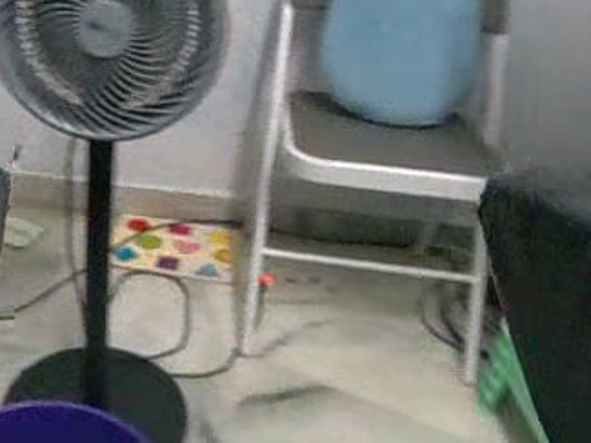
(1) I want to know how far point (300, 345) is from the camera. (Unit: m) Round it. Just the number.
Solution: 1.31
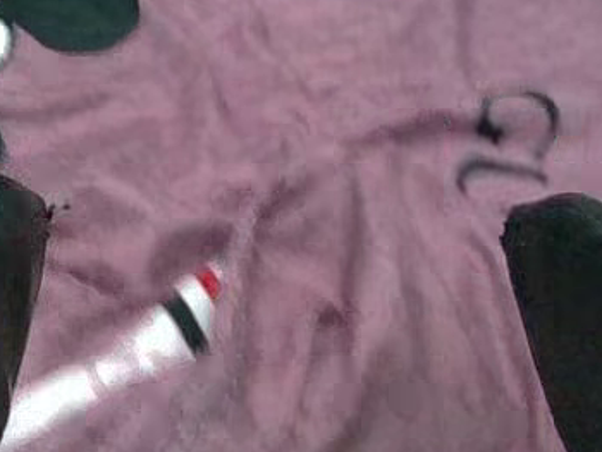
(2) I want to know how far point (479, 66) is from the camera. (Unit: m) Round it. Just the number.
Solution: 0.40
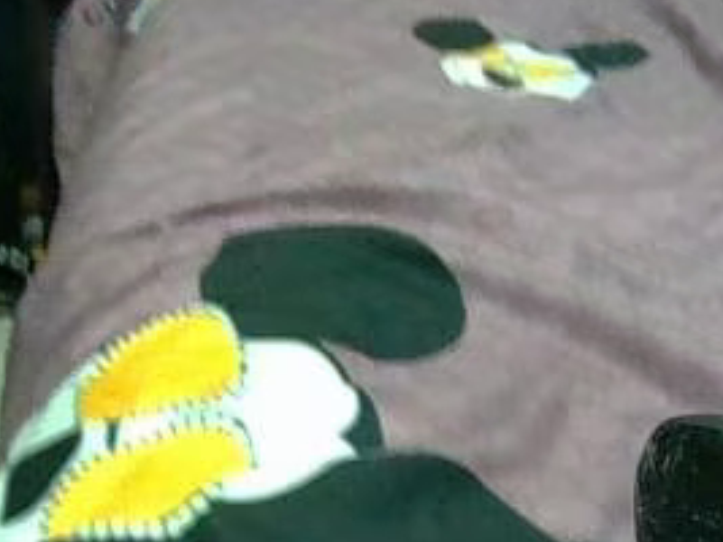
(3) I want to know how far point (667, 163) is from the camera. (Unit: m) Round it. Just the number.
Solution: 0.54
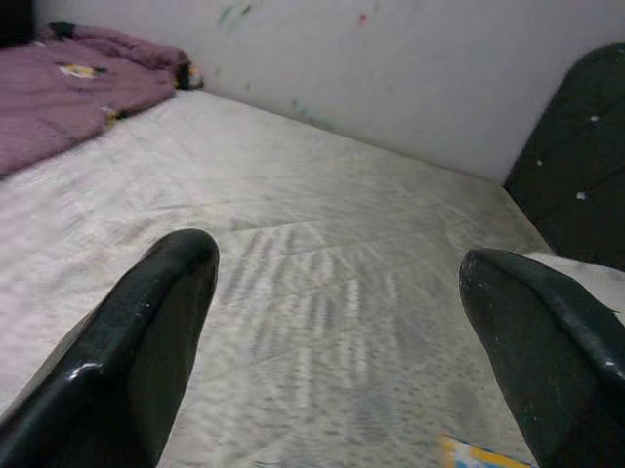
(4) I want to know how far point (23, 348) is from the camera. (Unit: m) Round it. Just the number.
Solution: 0.43
